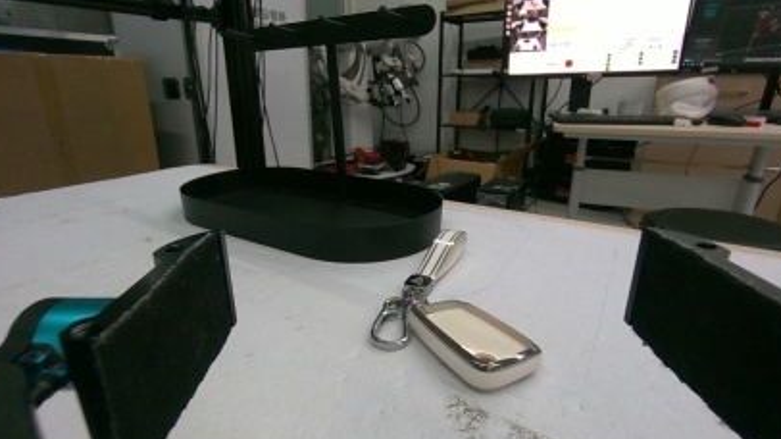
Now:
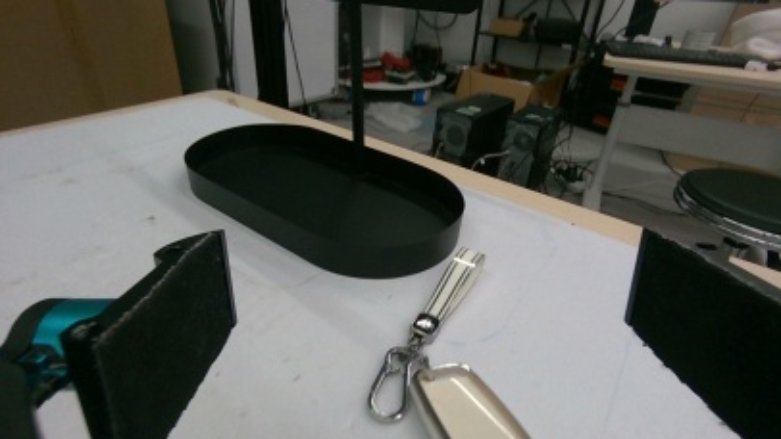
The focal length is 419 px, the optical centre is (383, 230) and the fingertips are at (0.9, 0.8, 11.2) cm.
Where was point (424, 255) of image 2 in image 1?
[409, 239]
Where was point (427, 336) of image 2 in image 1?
[421, 289]
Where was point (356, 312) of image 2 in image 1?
[352, 284]
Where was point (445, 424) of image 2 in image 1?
[450, 335]
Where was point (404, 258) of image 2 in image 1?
[392, 243]
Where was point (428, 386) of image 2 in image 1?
[427, 315]
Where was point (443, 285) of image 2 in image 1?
[429, 256]
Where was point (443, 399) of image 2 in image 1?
[444, 323]
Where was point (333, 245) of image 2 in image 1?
[325, 231]
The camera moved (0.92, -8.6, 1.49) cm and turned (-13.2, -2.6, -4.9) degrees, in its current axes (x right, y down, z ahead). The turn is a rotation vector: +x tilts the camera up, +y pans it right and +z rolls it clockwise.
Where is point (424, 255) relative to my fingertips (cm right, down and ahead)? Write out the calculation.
In image 1: (409, 239)
Lens distortion: small
Without the rotation = (409, 239) rotated by (13.2, 2.6, 4.9) degrees = (432, 144)
Parallax in y = 144 - 255 = -111 px
Pixels from centre = 144 - 230 = -86 px
Depth = (focal length * move down - pixels from centre * move ahead) / parallax = (419 * (-8.6) - (-86) * 1.49) / (-111) = (-3603.4 - (-128.14)) / (-111) = -3475.26 / (-111) = 31.3 cm
Right of the camera = (x - centre x) * depth / focal length = (424 - 383) * 31.3 / 419 = 3.1 cm
Down from the camera = (y - centre y) * depth / focal length = (255 - 230) * 31.3 / 419 = 1.9 cm
Offset = (right, down, depth) - fingertips = (3.1, 1.9, 31.3) - (0.9, 0.8, 11.2) = (2.2, 1.1, 20.1) cm
Between the fingers? no
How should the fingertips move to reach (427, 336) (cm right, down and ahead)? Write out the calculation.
In image 1: (421, 289)
Lens distortion: small
Without the rotation = (421, 289) rotated by (13.2, 2.6, 4.9) degrees = (439, 196)
Parallax in y = 196 - 336 = -140 px
Pixels from centre = 196 - 230 = -34 px
Depth = (focal length * move down - pixels from centre * move ahead) / parallax = (419 * (-8.6) - (-34) * 1.49) / (-140) = (-3603.4 - (-50.66)) / (-140) = -3552.74 / (-140) = 25.4 cm
Right of the camera = (x - centre x) * depth / focal length = (427 - 383) * 25.4 / 419 = 2.7 cm
Down from the camera = (y - centre y) * depth / focal length = (336 - 230) * 25.4 / 419 = 6.4 cm
Offset = (right, down, depth) - fingertips = (2.7, 6.4, 25.4) - (0.9, 0.8, 11.2) = (1.8, 5.6, 14.2) cm
Between the fingers? no
